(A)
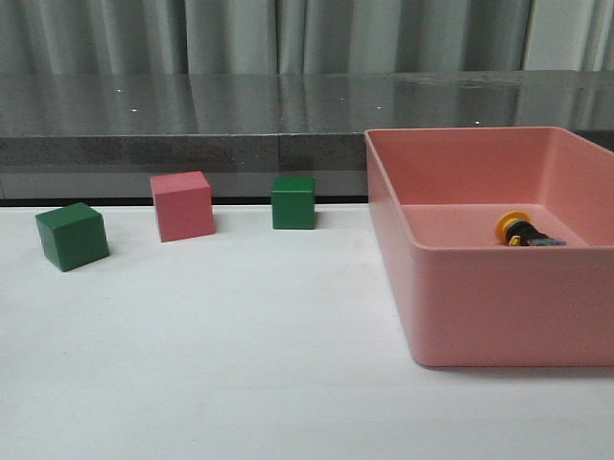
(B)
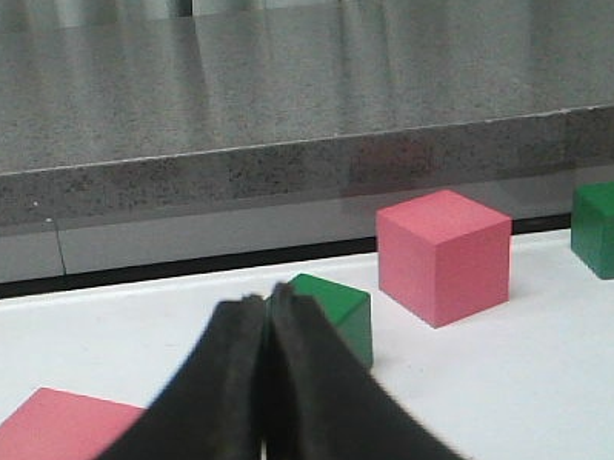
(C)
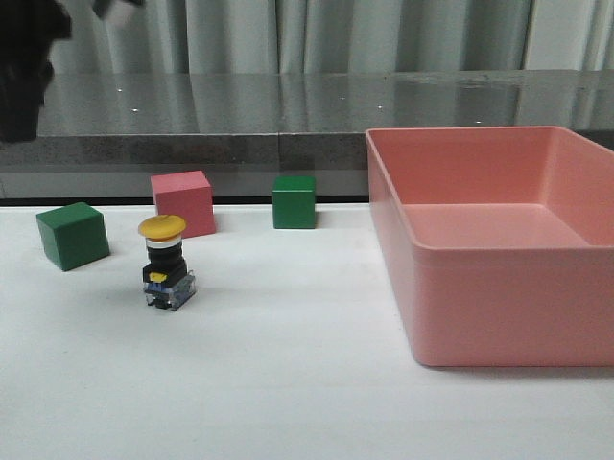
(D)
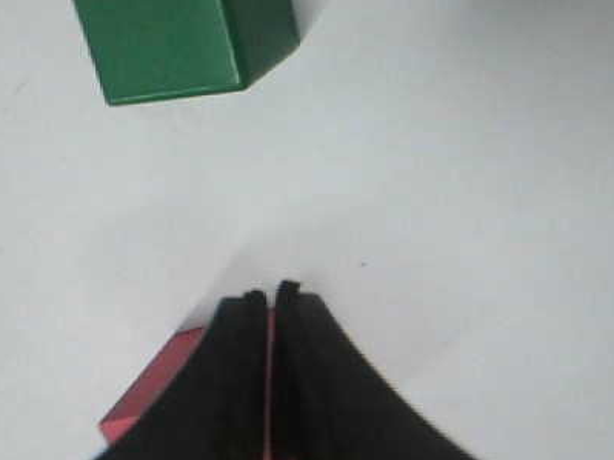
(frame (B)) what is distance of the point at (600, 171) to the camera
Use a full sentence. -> The estimated depth of the point at (600, 171) from the camera is 57.4 centimetres.
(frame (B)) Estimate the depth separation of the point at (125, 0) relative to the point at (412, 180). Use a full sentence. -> The depth gap between the point at (412, 180) and the farther point at (125, 0) is 55.9 centimetres.
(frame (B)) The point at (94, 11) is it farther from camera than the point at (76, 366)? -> Yes
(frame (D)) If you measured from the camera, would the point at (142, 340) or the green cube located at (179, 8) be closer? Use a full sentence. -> Weighing the point at (142, 340) against the green cube located at (179, 8) for camera distance, the nearer is the green cube located at (179, 8).
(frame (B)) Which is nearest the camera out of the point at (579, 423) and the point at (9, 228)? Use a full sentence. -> Comparing the point at (579, 423) with the point at (9, 228), the nearer to the camera is the point at (579, 423).
